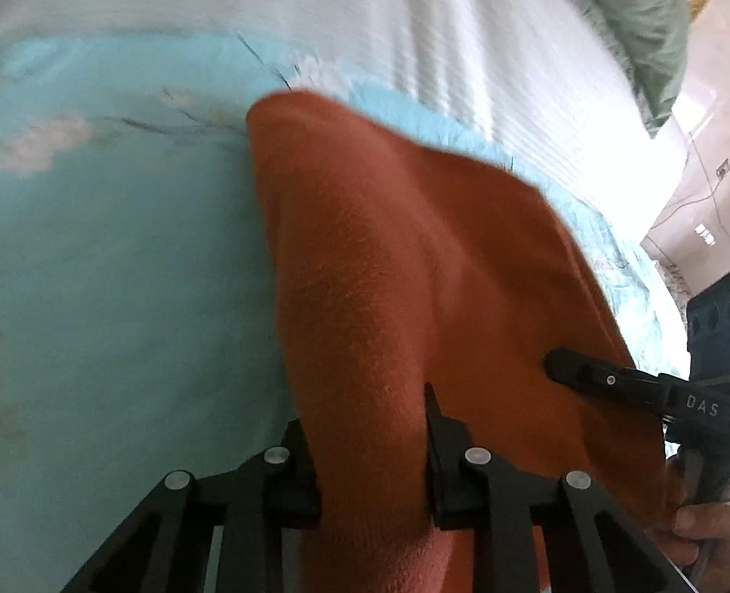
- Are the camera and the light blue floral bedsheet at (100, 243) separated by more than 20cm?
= No
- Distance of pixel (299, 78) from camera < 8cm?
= No
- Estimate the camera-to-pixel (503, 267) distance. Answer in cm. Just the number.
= 18.5
